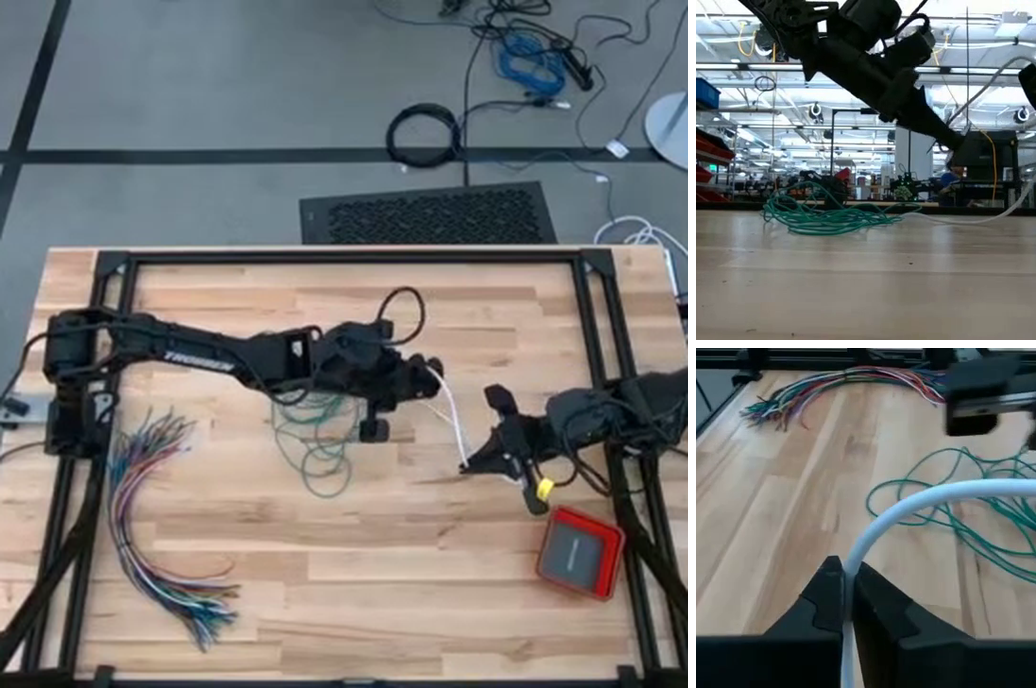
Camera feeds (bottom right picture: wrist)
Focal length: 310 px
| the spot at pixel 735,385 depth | 59.6 cm |
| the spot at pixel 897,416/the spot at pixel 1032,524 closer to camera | the spot at pixel 1032,524 |
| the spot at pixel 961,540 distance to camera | 31.7 cm |
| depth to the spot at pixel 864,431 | 45.5 cm |
